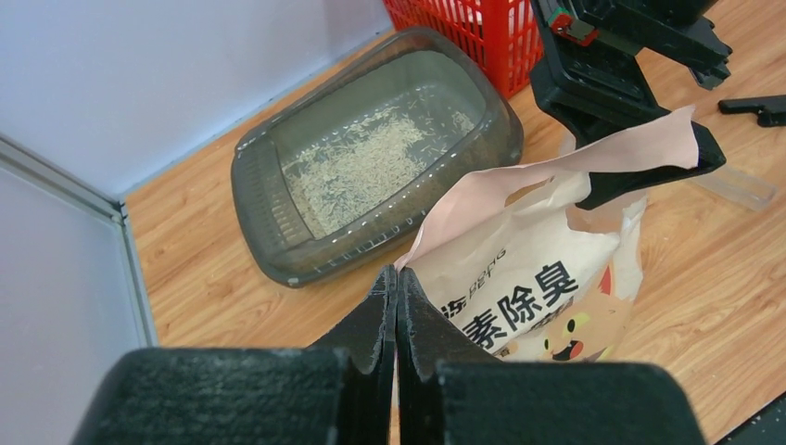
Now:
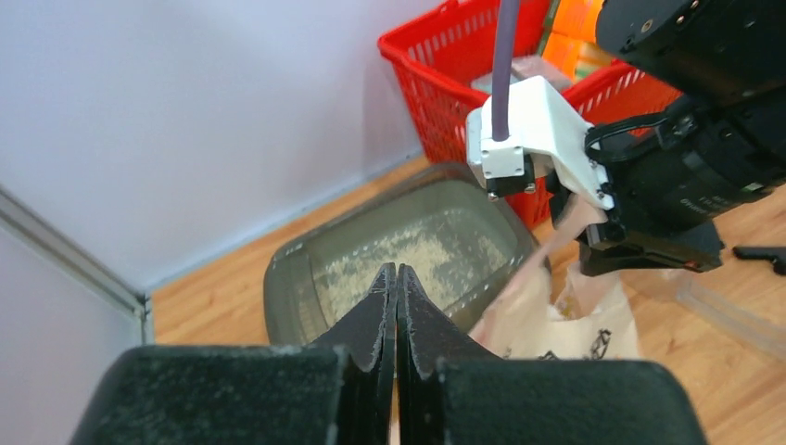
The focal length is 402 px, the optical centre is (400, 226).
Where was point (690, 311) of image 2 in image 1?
hidden
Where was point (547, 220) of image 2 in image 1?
[525, 89]
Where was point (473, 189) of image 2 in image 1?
[445, 59]
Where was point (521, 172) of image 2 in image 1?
moved
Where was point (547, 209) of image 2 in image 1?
[524, 76]
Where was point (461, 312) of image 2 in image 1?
[428, 182]
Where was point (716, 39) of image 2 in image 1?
moved
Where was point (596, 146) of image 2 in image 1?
moved
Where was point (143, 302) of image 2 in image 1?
[119, 208]
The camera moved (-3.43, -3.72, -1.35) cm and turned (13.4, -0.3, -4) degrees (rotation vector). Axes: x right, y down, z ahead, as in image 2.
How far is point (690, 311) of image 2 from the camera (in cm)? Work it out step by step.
Same point in image 1: hidden, so can't triangulate
Estimated depth ≈ 48.2 cm
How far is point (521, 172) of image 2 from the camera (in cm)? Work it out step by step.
Same point in image 1: it moved, so can't triangulate
Estimated depth ≈ 19.1 cm
